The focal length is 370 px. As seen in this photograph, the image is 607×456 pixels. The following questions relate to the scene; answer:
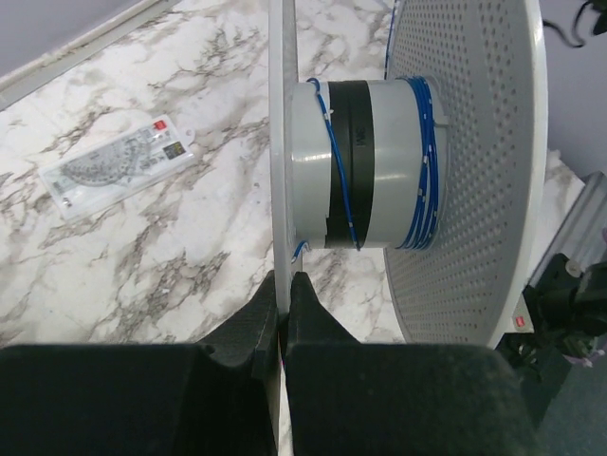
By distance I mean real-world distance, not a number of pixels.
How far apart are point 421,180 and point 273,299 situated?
0.077 m

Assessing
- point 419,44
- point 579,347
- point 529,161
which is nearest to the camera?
point 529,161

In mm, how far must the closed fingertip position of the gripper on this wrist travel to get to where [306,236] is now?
20

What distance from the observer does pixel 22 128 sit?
463 millimetres

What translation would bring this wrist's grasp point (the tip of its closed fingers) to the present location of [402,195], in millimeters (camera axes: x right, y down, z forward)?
(45, -34, 0)

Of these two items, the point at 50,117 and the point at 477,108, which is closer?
the point at 477,108

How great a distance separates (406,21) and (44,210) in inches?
18.08

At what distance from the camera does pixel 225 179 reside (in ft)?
1.694

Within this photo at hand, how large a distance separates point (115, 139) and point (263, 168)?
0.198 meters

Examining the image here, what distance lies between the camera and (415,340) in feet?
0.586

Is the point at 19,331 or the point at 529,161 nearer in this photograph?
the point at 529,161

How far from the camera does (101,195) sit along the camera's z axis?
0.467 meters

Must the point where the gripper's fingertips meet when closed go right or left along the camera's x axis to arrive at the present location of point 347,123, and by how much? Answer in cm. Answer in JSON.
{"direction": "right", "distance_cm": 2.3}

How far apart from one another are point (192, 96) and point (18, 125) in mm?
219

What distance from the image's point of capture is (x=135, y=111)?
1.660 ft

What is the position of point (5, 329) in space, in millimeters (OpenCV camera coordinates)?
(-335, 107, 408)

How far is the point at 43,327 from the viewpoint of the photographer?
41.8cm

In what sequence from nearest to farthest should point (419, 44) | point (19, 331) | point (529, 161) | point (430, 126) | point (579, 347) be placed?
point (529, 161)
point (430, 126)
point (419, 44)
point (19, 331)
point (579, 347)

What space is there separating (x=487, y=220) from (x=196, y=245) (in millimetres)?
419

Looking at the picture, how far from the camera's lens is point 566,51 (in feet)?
1.975

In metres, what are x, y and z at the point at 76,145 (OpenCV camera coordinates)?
(-0.297, -0.112, 0.475)

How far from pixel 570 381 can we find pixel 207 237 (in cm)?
59.9

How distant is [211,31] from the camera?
1.862 ft

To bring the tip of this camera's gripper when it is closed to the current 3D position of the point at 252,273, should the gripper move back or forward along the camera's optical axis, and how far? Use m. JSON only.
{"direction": "forward", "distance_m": 0.346}

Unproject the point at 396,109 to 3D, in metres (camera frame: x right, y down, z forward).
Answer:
(0.036, -0.050, 0.150)

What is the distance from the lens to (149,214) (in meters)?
0.478

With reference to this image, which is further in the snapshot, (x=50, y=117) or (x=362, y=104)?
(x=50, y=117)
